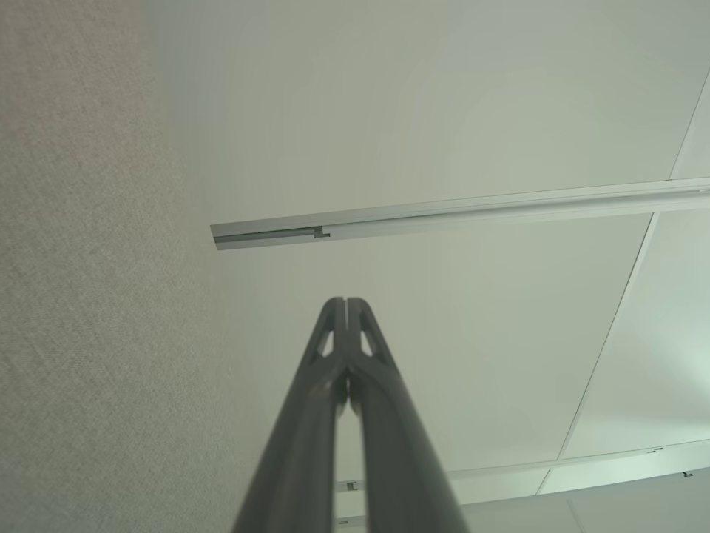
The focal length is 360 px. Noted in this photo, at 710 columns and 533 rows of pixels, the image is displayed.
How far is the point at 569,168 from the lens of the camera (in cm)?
47.3

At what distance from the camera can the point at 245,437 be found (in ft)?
1.45

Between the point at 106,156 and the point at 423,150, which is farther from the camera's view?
the point at 423,150

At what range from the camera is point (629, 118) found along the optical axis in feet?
1.47

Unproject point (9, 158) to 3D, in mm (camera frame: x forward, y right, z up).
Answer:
(157, -156, 49)

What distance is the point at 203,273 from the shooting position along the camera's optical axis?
369mm

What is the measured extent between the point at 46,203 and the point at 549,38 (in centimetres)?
48.6

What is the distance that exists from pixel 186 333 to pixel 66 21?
0.755ft

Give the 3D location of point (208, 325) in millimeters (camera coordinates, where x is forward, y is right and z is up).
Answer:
(369, -151, -61)

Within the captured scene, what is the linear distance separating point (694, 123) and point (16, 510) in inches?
28.50

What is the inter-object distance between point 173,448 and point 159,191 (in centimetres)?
20.5

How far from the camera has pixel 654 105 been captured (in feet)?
1.45

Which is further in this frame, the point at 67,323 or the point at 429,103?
the point at 429,103

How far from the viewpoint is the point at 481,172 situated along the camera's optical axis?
0.47 m

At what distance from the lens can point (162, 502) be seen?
24.1 centimetres

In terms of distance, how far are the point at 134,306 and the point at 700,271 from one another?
31.74 inches

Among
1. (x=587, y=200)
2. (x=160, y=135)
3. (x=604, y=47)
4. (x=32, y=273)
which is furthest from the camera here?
(x=587, y=200)

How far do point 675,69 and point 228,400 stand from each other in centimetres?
65.4

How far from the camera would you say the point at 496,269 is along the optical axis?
56.2 cm

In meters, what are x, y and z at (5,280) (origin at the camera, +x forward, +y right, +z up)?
(0.148, -0.150, -0.006)

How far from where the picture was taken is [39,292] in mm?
164

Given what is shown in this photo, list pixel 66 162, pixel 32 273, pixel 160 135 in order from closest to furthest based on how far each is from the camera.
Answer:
pixel 32 273 → pixel 66 162 → pixel 160 135

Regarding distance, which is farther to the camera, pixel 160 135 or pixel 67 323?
pixel 160 135
